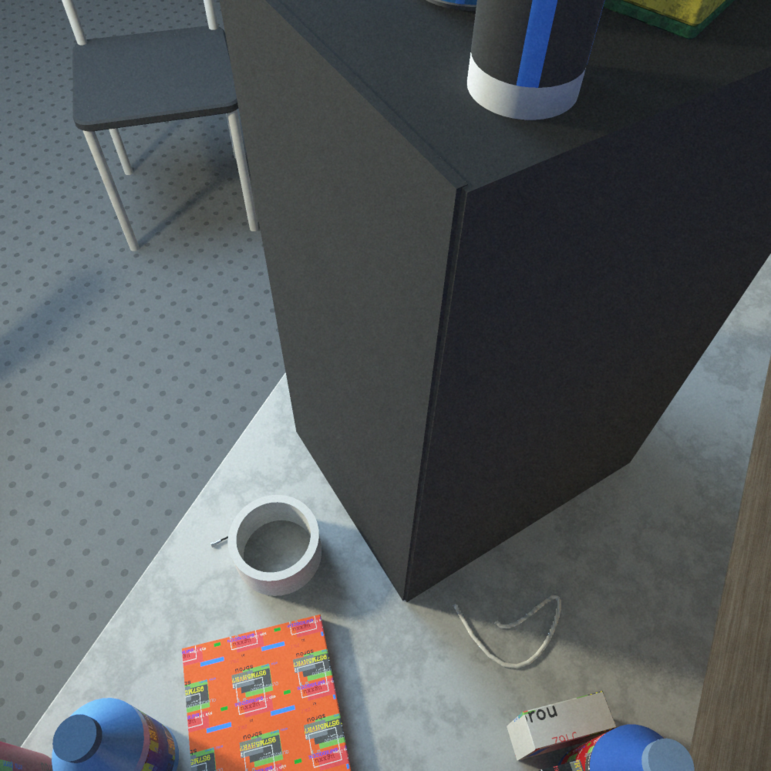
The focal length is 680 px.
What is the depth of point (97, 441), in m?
1.75
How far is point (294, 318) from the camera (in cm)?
58.0
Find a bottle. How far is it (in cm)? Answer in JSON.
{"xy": [113, 740], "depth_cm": 50.4}
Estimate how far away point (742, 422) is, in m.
0.84
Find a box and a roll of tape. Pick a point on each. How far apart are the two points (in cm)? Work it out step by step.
Box: at (560, 725), depth ≈ 56.8 cm
Roll of tape: at (260, 517), depth ≈ 73.5 cm
Difference in the image plane ≈ 31.6 cm
Depth difference = 73.5 - 56.8 = 16.7 cm
Distance = √(difference in the image plane² + depth difference²) = √(31.6² + 16.7²) = 35.7 cm
